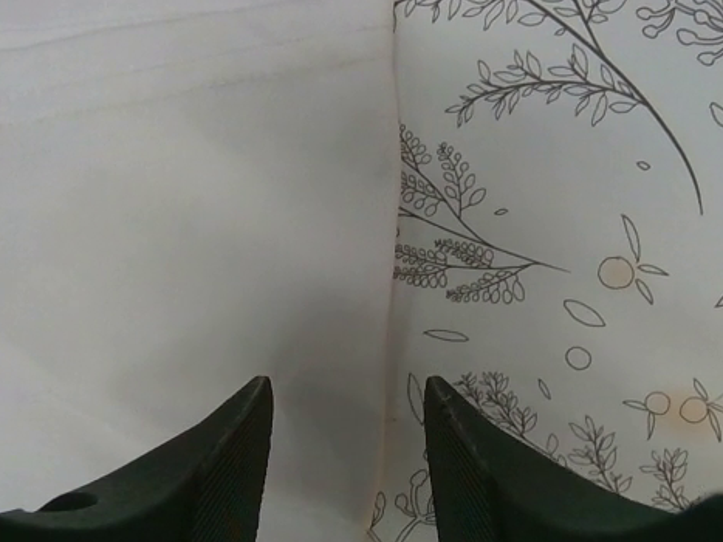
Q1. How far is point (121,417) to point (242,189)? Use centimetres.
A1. Approx. 7.2 cm

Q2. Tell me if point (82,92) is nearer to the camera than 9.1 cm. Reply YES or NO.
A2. NO

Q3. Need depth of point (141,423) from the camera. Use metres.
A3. Approx. 0.165 m

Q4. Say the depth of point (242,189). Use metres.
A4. Approx. 0.154 m

